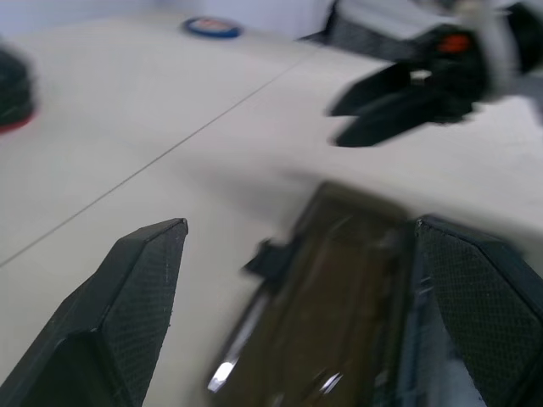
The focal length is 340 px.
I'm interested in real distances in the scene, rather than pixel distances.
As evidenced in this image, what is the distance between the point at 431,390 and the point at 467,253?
135 mm

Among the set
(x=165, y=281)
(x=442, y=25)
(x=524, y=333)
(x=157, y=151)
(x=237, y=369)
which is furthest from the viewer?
(x=157, y=151)

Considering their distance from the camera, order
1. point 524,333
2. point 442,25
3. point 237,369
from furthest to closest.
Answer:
point 442,25, point 237,369, point 524,333

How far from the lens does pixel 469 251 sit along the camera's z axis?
2.99 inches

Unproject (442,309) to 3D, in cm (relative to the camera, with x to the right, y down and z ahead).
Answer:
(4.4, 2.7, 8.6)

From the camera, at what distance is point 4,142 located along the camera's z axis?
0.31 metres

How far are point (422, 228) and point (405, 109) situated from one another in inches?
5.38

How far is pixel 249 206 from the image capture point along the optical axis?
0.28 metres

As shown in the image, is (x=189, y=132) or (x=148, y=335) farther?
(x=189, y=132)

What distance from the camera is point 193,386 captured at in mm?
167

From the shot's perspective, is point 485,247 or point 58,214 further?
point 58,214

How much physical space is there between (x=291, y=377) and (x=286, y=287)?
2.14 inches

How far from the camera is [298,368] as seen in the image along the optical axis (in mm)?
176

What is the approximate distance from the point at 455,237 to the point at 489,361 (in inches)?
1.10

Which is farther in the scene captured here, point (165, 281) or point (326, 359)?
point (326, 359)

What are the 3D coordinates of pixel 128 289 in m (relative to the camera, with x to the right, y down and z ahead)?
(-0.028, 0.016, 0.064)

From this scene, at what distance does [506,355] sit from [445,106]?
18.6cm

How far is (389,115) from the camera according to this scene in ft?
0.70

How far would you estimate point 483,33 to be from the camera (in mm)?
200

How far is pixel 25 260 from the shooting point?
8.45 inches

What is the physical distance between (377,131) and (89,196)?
0.740 ft

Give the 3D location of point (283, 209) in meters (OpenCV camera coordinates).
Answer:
(0.010, 0.004, 0.275)

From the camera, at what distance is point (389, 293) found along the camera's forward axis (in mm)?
217
